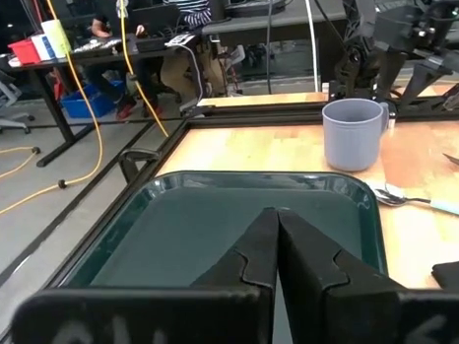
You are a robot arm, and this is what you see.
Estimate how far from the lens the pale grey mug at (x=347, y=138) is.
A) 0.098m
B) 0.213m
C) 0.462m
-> C
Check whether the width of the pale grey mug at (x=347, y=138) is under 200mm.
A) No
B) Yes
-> B
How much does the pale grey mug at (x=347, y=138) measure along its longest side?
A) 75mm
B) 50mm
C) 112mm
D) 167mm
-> C
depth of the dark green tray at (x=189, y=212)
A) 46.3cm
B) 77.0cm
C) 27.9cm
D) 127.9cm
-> A
